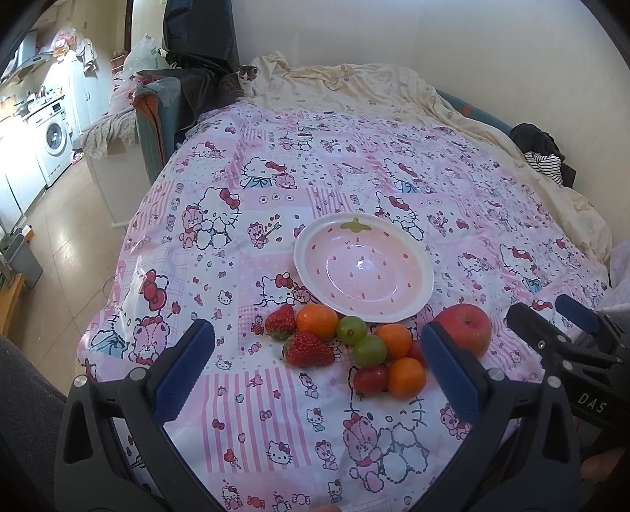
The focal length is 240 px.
- Is the spot at 140,210 nearer the camera than the spot at 438,197, or is it the reverse? Answer in a sentence.
- Measured from the camera, the closer of the spot at 140,210 and the spot at 438,197 is the spot at 140,210.
- From where this photo was taken, how far away is the spot at 304,62? Answer in a sentence.
- In this image, the depth of the spot at 304,62 is roughly 125.9 centimeters.
- Which would the camera see as farther away: the spot at 354,370 or the spot at 199,436? Answer in a sentence.
- Comparing how far the spot at 354,370 and the spot at 199,436 are from the camera, the farther is the spot at 354,370.
- Find the distance between the spot at 291,241 and the camera. Answer in a sentence.
- The spot at 291,241 has a depth from the camera of 34.5 centimeters.
- Is the spot at 405,325 less than 43 centimeters out from the lens? True or false?
- true
- Roughly how far is the spot at 304,62 from the spot at 405,325 in the actual scene? Answer in a sentence.
- The estimated distance from the spot at 405,325 to the spot at 304,62 is 168.8 centimeters.
